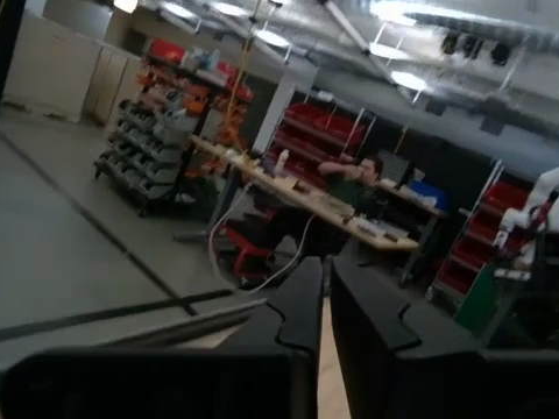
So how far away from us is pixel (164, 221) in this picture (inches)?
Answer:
141.1in
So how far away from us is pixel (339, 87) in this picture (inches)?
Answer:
222.6in
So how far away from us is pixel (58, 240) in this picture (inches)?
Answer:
99.7in
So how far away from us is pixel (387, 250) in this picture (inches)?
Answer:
91.8in
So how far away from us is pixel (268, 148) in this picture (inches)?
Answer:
232.4in
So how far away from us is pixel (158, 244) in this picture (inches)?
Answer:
121.2in
